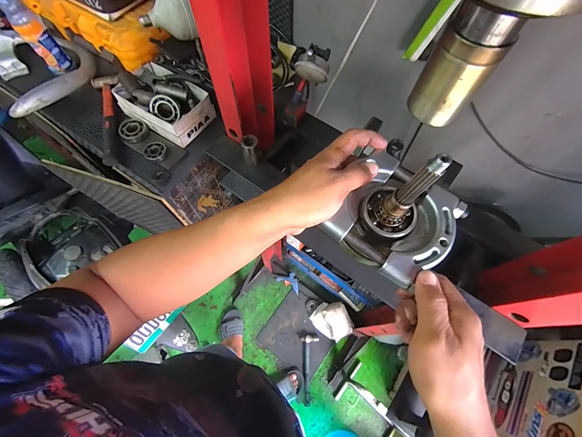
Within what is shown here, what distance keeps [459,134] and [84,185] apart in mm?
1054

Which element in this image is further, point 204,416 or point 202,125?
point 202,125

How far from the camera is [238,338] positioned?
4.238 feet

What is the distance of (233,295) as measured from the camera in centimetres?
143.2

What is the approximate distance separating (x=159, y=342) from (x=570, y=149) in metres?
1.392

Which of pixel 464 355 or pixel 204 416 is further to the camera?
pixel 204 416

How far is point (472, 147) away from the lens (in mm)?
698

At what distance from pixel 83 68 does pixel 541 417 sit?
143.1 centimetres

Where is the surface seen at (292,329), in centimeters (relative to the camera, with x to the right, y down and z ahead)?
(0.9, 57.8, 136.7)

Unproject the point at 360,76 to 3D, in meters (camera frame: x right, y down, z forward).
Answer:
(0.189, -0.383, 0.710)

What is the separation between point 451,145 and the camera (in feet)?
2.372

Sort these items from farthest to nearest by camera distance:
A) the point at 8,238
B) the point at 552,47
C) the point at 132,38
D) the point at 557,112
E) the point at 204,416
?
the point at 8,238
the point at 132,38
the point at 557,112
the point at 552,47
the point at 204,416

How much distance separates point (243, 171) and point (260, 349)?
1.116m

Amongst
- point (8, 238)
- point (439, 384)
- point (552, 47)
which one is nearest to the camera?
point (439, 384)

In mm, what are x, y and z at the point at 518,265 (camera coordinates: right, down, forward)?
(354, 73, 410)

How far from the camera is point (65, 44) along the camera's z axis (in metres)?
0.798

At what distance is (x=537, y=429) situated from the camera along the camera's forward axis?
0.545 metres

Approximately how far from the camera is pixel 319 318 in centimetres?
133.5

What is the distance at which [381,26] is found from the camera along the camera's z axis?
0.624m

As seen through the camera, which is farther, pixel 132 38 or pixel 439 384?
pixel 132 38

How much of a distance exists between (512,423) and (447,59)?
0.806 meters

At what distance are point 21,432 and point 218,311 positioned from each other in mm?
1317

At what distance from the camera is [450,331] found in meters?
0.226
